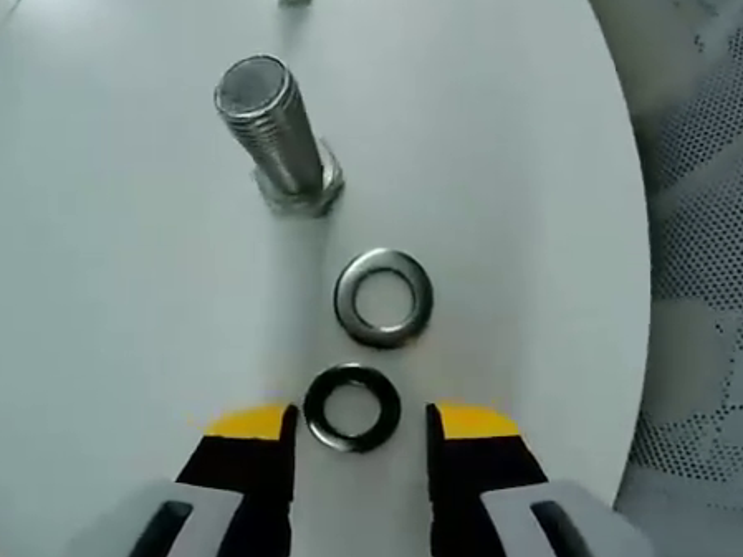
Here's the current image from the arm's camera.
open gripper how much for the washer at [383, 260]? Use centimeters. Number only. 3.7
